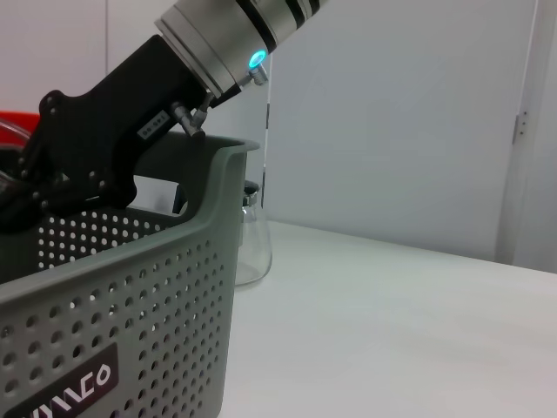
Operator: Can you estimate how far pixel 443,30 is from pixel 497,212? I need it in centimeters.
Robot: 28.7 centimeters
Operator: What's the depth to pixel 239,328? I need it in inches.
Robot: 20.2 inches
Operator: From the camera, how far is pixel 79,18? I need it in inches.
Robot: 20.3 inches
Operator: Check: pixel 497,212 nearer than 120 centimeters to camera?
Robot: yes
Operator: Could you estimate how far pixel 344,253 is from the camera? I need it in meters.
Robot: 0.781 meters
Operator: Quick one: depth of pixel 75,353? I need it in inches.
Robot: 8.3 inches
